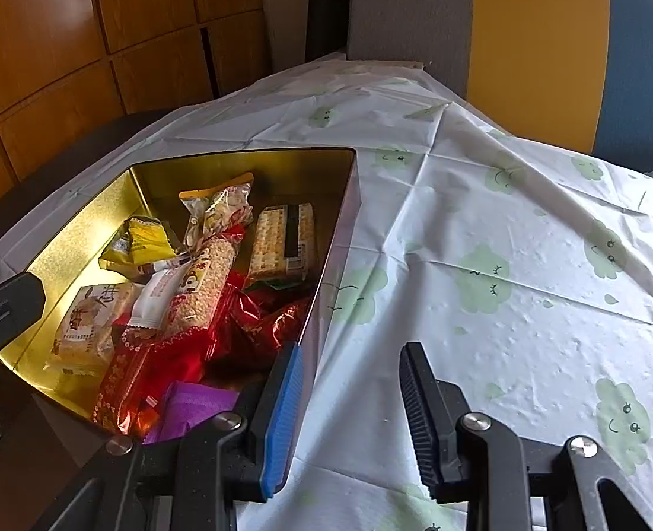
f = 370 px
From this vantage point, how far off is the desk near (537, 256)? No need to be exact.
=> 263 mm
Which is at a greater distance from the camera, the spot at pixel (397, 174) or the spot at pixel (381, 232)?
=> the spot at pixel (397, 174)
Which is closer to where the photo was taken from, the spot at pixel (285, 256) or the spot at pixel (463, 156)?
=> the spot at pixel (285, 256)
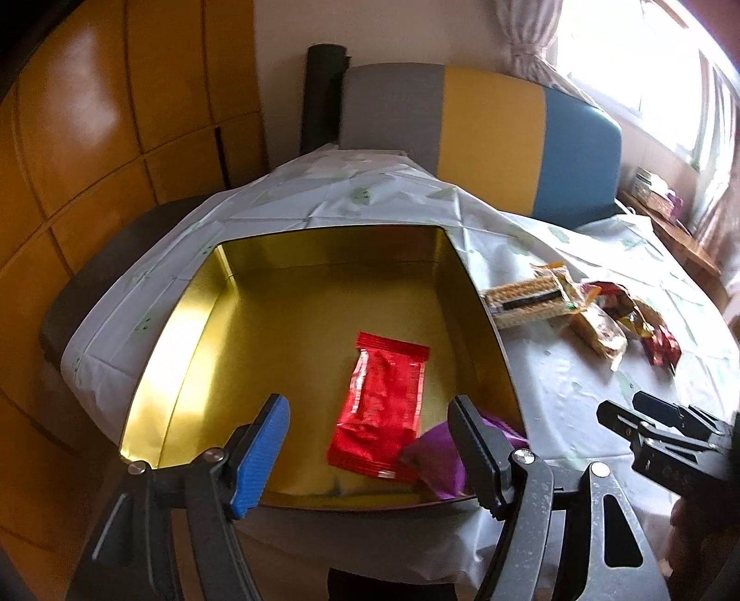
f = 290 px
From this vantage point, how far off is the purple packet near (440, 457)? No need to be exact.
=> 138 mm
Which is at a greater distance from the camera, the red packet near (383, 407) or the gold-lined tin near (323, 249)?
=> the gold-lined tin
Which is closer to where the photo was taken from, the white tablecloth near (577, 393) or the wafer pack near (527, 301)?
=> the white tablecloth
